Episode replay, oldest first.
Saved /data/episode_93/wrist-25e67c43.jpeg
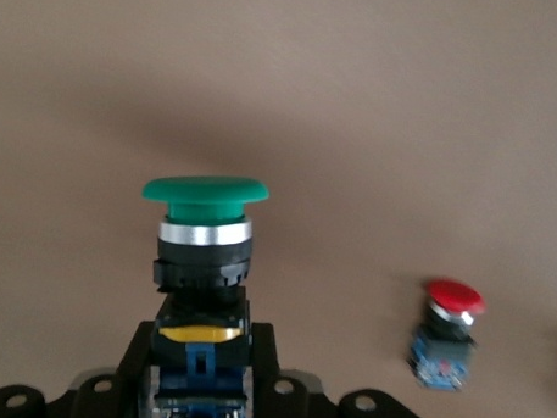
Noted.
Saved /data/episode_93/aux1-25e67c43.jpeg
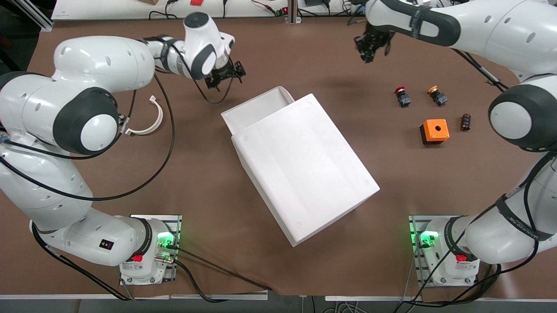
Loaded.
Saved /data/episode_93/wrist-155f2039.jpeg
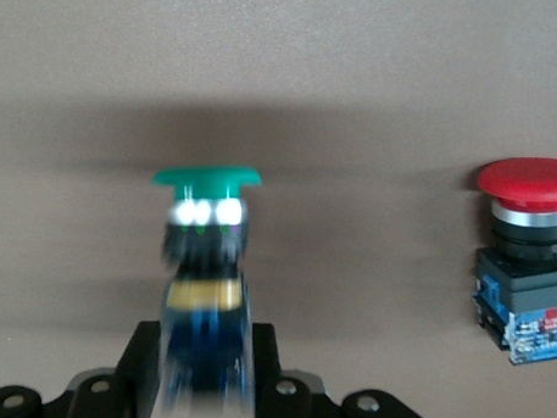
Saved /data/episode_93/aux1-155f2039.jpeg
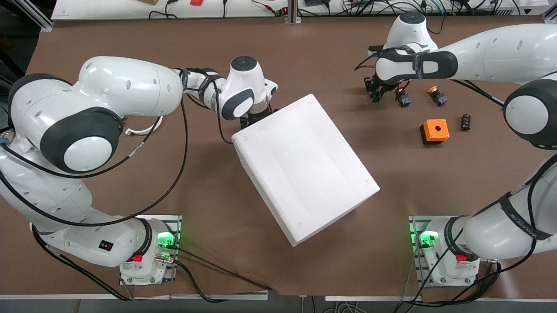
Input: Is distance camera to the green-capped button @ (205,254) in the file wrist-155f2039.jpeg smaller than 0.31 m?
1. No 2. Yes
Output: 2.
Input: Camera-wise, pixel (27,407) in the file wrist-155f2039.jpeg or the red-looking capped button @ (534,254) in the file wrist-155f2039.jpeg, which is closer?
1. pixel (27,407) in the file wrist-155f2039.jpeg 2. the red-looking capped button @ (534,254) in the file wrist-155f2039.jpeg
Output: 1.
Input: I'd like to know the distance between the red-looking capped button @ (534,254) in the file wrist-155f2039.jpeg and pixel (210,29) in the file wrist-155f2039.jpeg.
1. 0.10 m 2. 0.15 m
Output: 2.
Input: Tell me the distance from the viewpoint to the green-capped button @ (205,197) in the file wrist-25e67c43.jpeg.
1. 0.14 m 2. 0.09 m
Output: 1.
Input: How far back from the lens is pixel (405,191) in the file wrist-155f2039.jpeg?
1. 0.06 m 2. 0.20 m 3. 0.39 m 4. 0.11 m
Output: 2.
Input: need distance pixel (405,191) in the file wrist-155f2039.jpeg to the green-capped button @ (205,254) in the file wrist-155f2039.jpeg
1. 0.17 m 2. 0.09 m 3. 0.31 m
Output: 2.
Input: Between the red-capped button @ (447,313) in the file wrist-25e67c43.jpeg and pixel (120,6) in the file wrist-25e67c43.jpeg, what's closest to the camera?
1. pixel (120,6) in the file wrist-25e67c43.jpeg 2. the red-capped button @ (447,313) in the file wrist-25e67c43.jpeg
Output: 1.
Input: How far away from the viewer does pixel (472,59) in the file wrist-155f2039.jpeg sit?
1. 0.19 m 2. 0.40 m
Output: 1.
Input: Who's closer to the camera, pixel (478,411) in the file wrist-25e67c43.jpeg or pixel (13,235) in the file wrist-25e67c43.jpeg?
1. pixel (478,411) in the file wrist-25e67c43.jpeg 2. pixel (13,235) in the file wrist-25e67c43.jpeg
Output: 2.
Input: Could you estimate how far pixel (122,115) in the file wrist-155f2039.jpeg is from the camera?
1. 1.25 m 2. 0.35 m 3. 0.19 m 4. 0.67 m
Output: 3.
